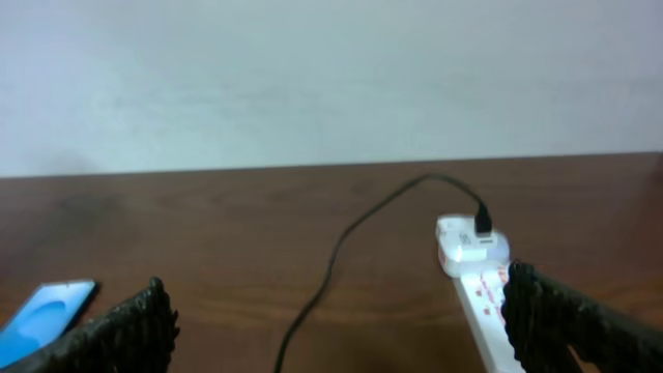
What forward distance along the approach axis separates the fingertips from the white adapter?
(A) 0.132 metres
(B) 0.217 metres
(B)
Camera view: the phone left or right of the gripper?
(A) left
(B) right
(A)
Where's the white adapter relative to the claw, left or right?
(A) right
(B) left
(A)
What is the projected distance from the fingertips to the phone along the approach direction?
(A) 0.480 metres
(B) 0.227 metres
(B)
